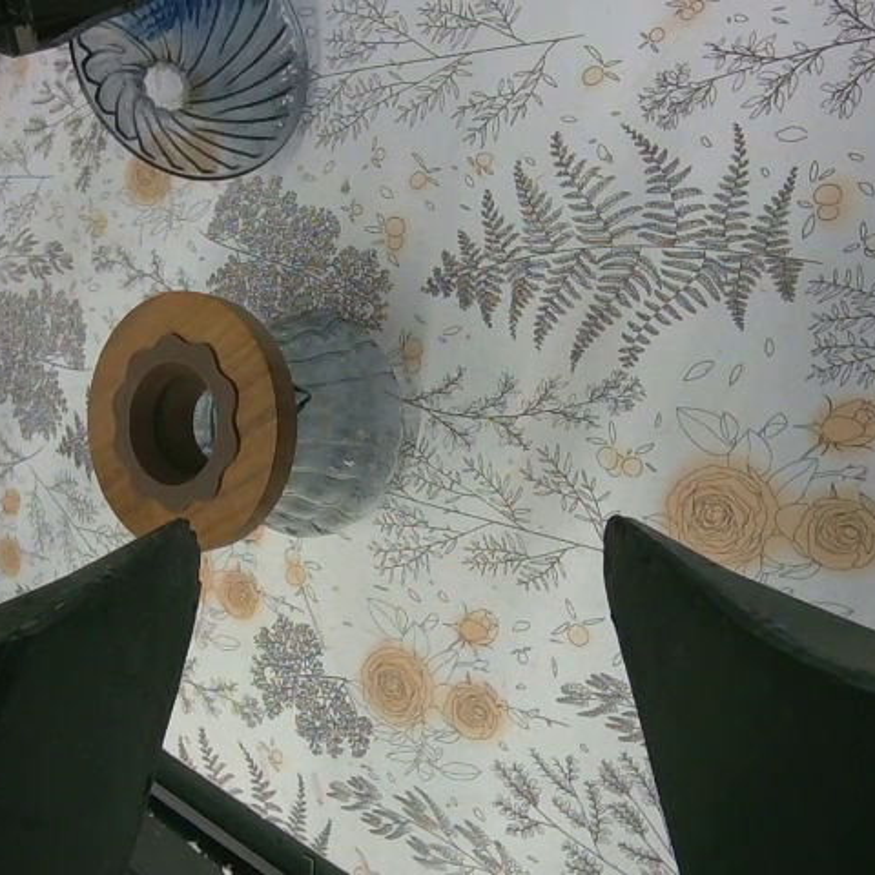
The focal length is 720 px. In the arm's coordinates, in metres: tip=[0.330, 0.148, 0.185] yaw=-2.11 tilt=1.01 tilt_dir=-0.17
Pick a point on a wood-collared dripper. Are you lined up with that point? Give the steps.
Wood-collared dripper: pixel (256, 429)
Going straight down, the gripper lands at: (606, 504)
Offset right in the picture ≈ -0.093 m
Offset up in the picture ≈ 0.029 m
Picture right, in the arm's axes = (cos(yaw), sin(yaw)) = (cos(-2.11), sin(-2.11)) = (-0.513, -0.858)
Picture up, in the arm's axes = (-sin(yaw), cos(yaw)) = (0.858, -0.513)
Move = offset right · picture right + offset up · picture up = -0.093 · (-0.513, -0.858) + 0.029 · (0.858, -0.513) = (0.073, 0.065) m
Goal = tip + move = (0.330, 0.148) + (0.073, 0.065) = (0.403, 0.213) m
Length of the move = √(0.073² + 0.065²) = 0.098 m
Lined up (within 0.02 m)? 0.098 ≥ 0.02, so no
